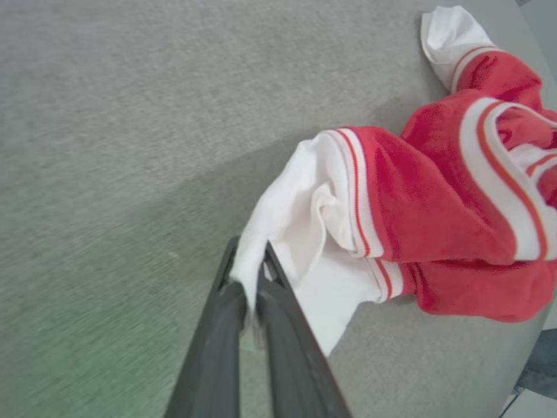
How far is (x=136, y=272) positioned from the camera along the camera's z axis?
122 millimetres

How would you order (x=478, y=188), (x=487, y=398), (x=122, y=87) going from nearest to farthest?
1. (x=122, y=87)
2. (x=478, y=188)
3. (x=487, y=398)

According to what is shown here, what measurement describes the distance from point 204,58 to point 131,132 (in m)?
0.06

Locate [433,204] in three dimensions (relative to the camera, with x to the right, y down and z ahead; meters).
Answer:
(0.083, -0.003, 0.161)

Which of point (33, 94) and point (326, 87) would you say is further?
point (326, 87)

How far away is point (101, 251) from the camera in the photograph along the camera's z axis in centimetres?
11.7

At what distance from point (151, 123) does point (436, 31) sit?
0.28m

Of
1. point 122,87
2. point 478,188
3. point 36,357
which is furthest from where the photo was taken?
point 478,188

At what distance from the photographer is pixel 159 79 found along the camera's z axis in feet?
0.47

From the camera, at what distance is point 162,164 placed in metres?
0.14

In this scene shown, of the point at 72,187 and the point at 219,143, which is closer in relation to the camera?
the point at 72,187

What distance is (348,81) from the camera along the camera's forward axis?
20.7cm

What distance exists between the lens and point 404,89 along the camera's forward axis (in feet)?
0.77

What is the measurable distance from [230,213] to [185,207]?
23mm

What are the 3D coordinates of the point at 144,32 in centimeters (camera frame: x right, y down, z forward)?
(-7.4, -9.7, 14.6)

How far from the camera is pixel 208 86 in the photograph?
0.512 feet

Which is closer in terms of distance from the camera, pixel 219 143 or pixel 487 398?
pixel 219 143

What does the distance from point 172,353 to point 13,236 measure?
0.08 meters

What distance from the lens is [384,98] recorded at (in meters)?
0.22

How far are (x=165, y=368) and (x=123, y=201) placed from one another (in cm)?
7.7

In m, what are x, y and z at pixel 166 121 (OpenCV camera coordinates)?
(-0.058, -0.045, 0.141)

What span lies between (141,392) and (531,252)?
0.680 feet

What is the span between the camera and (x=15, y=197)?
0.11m
